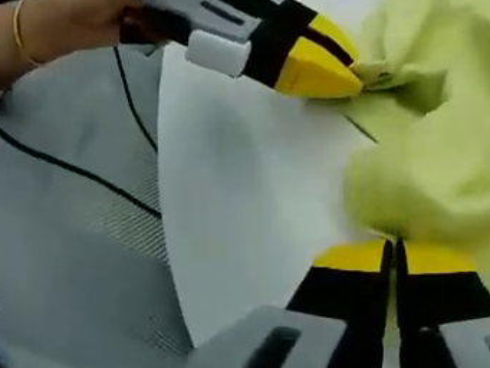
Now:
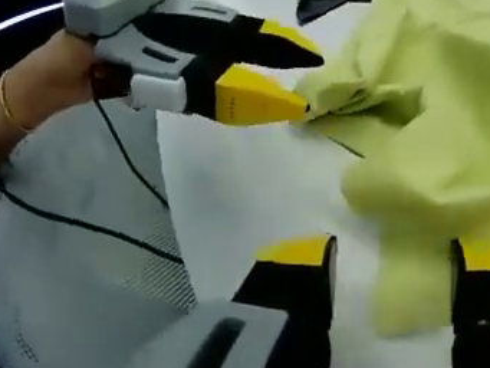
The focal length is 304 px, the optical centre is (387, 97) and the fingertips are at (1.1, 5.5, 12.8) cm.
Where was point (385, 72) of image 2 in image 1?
[412, 51]
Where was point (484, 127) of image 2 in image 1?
out of view
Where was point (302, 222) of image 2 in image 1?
[302, 203]
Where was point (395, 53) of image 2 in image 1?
[425, 32]
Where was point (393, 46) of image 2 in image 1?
[423, 25]
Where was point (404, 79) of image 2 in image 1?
[429, 60]
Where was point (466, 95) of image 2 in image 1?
out of view
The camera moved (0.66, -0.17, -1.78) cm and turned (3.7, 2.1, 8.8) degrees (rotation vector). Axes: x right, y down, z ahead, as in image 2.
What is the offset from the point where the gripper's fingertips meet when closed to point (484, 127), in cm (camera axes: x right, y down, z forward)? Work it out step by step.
Match in image 1: out of view, so can't triangulate
Estimated depth ~ 15.0 cm
Right of the camera ~ 5.0 cm
Down from the camera ~ 1.5 cm
From the fingertips = (right, down, depth) - fingertips = (5.0, 1.5, 15.0) - (1.1, 5.5, 12.8) = (3.9, -4.0, 2.2) cm
Between the fingers? no
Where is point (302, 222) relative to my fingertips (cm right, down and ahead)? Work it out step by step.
Match in image 1: (302, 203)
Lens distortion: too large to triangulate
Estimated depth ~ 16.2 cm
Right of the camera ~ -5.0 cm
Down from the camera ~ 7.3 cm
From the fingertips = (right, down, depth) - fingertips = (-5.0, 7.3, 16.2) - (1.1, 5.5, 12.8) = (-6.1, 1.8, 3.4) cm
Between the fingers? no
